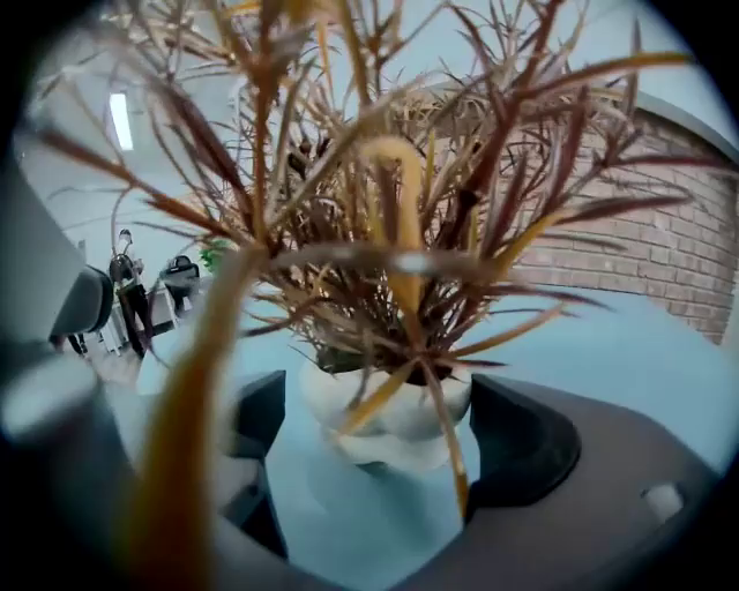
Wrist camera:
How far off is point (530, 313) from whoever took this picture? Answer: Approximately 25.2 cm.
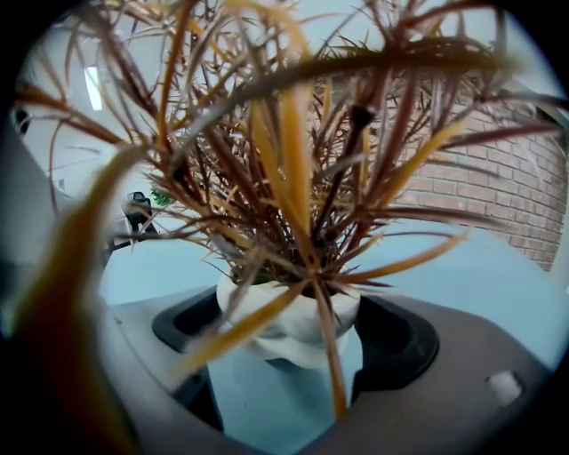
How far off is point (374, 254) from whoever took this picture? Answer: Approximately 21.5 cm.
